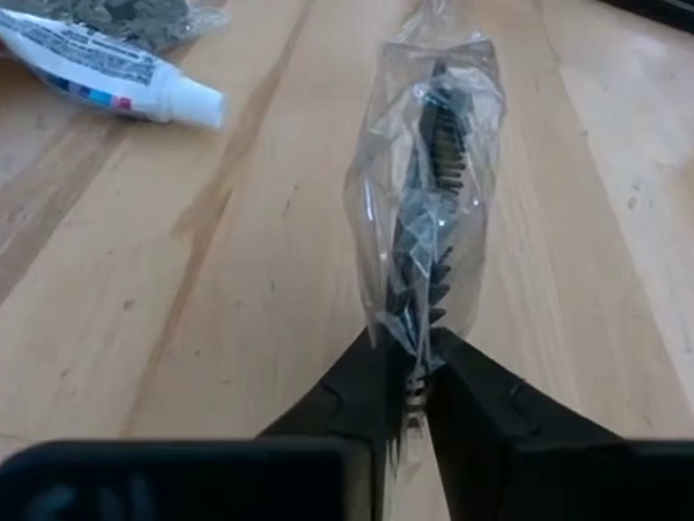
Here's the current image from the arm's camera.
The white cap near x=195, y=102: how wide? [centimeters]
1.5 cm or so.
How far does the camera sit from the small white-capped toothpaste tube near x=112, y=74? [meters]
The depth is 0.179 m.
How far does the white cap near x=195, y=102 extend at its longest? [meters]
Around 0.022 m long.
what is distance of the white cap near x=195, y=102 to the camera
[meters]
About 0.187 m.
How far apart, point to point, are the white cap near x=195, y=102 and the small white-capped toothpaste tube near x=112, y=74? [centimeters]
Best guess: 3.2 cm.
